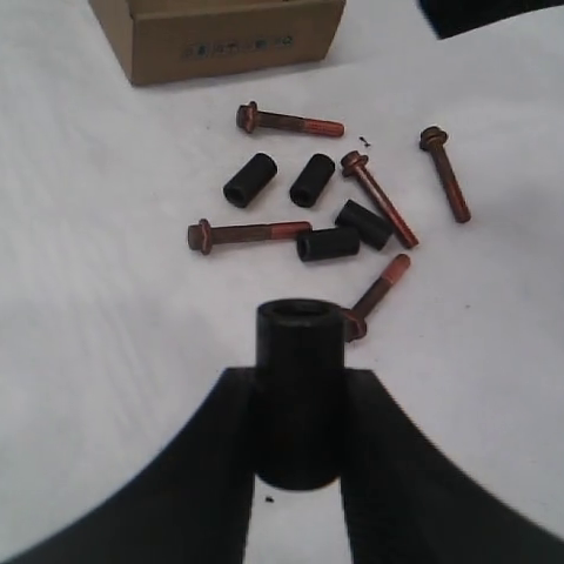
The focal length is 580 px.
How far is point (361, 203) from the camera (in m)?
0.383
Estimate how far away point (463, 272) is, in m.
0.377
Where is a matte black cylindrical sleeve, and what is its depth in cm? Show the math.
Location: (296, 401)
Edges: (300, 299), (300, 489)
Size in pixels = 489 - 299 = 190 px
Physical size: about 3.6 cm
Depth = focal length * physical size / size in pixels = 580 * 3.6 / 190 = 11.0 cm
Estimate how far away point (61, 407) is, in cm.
26.8
